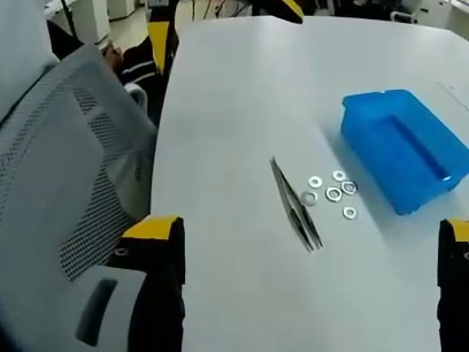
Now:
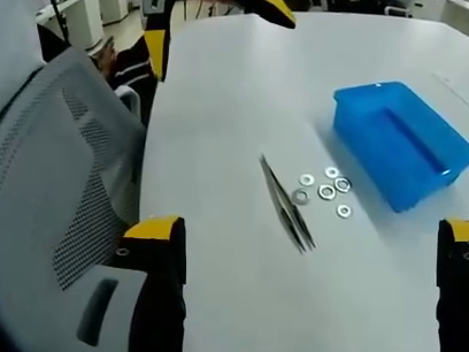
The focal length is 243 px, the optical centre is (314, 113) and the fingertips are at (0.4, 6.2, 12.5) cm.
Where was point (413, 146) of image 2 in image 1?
[416, 152]
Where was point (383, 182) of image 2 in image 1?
[387, 186]
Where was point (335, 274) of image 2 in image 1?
[340, 273]
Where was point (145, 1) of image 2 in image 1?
out of view
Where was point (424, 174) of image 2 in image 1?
[427, 179]
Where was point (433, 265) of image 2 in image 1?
[434, 265]
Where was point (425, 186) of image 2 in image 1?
[427, 191]
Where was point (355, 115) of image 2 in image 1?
[362, 121]
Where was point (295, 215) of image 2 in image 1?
[304, 215]
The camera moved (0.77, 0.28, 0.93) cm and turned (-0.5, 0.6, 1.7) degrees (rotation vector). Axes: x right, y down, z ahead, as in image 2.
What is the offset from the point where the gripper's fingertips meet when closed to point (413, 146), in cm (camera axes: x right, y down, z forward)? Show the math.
Same point in image 1: (416, 152)
Lens distortion: small
Corrected for the turn = (416, 152) rotated by (0.5, -0.6, -1.7) degrees = (414, 147)
Shift in x = 414 - 413 = 1 px, too small to triangulate
Estimated depth ~ 31.6 cm
Right of the camera ~ 13.7 cm
Down from the camera ~ 4.6 cm
Offset = (right, down, depth) - fingertips = (13.7, 4.6, 31.6) - (0.4, 6.2, 12.5) = (13.3, -1.6, 19.1) cm
Between the fingers? no
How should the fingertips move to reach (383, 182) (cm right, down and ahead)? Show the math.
Same point in image 1: (387, 186)
Lens distortion: small
Corrected for the turn = (387, 186) rotated by (0.5, -0.6, -1.7) degrees = (386, 181)
Shift in x = 386 - 383 = 3 px, too small to triangulate
Estimated depth ~ 24.7 cm
Right of the camera ~ 7.4 cm
Down from the camera ~ 7.4 cm
Offset = (right, down, depth) - fingertips = (7.4, 7.4, 24.7) - (0.4, 6.2, 12.5) = (7.0, 1.2, 12.2) cm
Between the fingers? no
